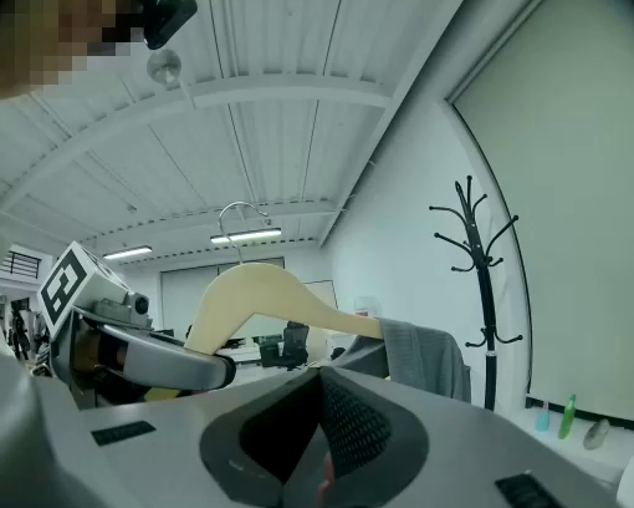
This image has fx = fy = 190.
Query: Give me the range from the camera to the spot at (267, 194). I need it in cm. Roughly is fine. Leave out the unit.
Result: 267
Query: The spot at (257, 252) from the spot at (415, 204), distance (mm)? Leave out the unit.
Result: 3789
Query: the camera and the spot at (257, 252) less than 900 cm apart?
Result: Yes
